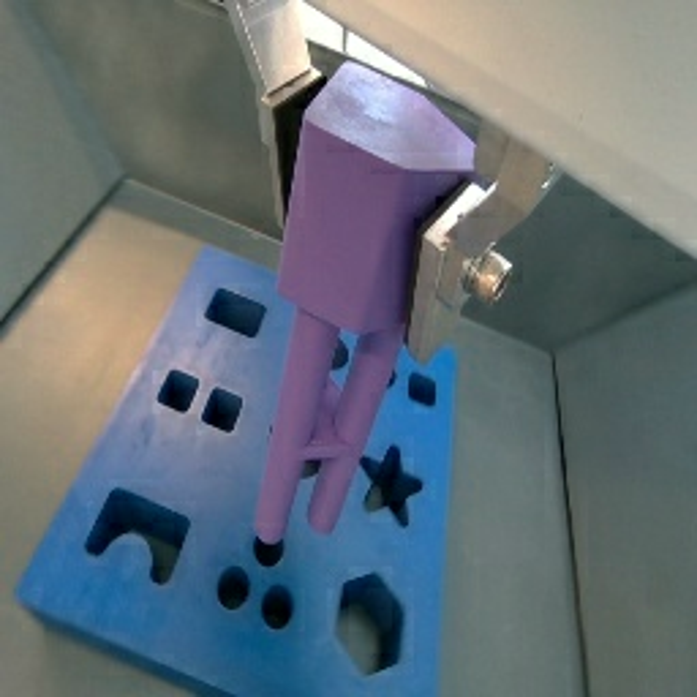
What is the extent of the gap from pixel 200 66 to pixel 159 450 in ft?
0.920

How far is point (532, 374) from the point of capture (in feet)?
1.447

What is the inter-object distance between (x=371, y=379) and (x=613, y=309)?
38.0cm

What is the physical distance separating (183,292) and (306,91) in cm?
23.3

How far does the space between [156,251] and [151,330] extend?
0.077 metres

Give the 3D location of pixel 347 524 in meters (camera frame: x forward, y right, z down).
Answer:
(0.273, 0.004, 0.085)

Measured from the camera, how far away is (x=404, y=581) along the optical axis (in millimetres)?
262

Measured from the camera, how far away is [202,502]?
26.2cm

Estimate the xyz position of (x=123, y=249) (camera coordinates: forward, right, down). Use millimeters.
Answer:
(413, -212, -73)

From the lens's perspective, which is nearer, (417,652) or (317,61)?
(417,652)

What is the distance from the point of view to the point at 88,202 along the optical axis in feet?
1.384

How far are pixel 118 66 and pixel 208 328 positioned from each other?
244 mm

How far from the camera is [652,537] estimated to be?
315 mm

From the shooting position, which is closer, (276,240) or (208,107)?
(208,107)

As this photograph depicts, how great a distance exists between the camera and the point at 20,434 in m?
0.309

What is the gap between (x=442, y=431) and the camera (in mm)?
323

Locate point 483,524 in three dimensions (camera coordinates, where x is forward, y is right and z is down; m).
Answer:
(0.348, 0.117, 0.108)

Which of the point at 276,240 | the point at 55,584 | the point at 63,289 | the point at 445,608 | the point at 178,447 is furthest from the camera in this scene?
the point at 276,240

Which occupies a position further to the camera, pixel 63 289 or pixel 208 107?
pixel 208 107

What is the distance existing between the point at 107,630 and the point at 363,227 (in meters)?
0.212

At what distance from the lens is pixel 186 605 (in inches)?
9.14

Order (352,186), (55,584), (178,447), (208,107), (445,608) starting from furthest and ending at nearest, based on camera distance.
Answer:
(208,107) → (445,608) → (178,447) → (55,584) → (352,186)

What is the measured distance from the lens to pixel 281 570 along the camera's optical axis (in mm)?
252
